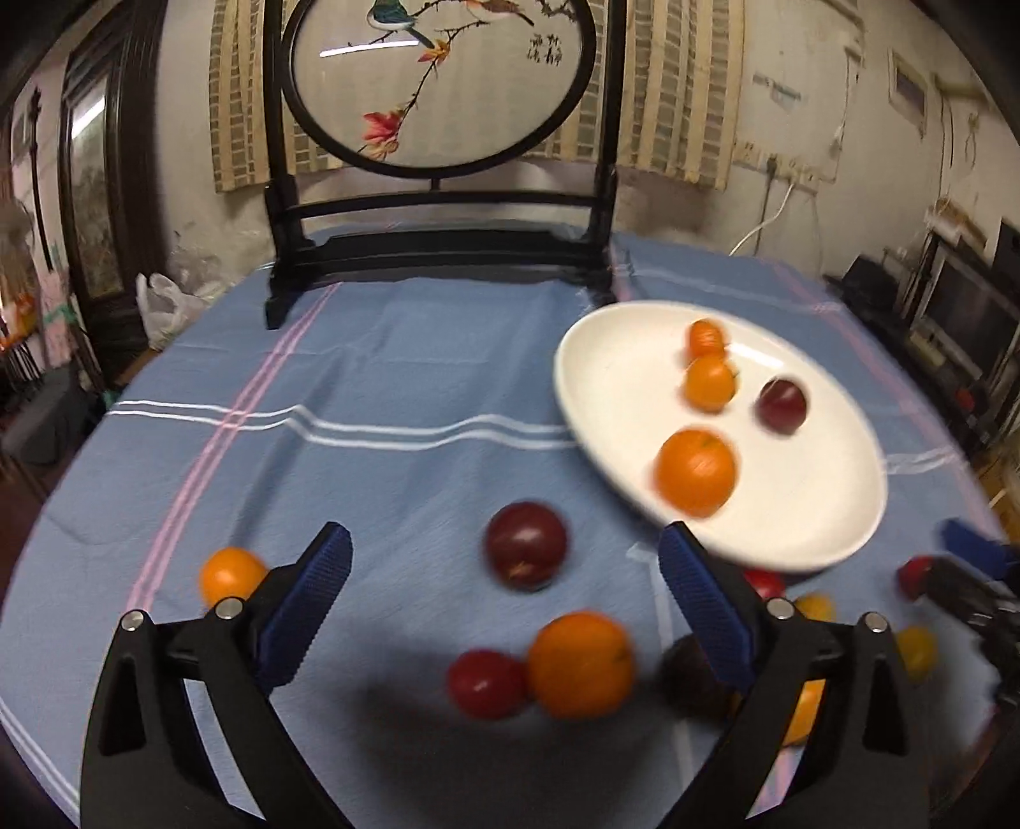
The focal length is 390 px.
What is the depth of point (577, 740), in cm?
11.3
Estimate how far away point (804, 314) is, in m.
0.418
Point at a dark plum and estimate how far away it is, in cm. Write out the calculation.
Pixel: (526, 544)
Opposite edges: (483, 546), (568, 546)
Apparent size = 568 − 483 = 85 px
Physical size ≈ 3.5 cm
Depth = focal length × physical size ÷ apparent size = 390 × 3.5 ÷ 85 = 16.1 cm
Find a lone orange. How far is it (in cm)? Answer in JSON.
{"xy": [231, 574], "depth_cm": 12.7}
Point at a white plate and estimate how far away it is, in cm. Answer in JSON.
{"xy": [810, 530], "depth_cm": 17.5}
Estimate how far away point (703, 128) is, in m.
0.665
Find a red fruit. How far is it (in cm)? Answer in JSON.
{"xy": [486, 684], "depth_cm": 11.4}
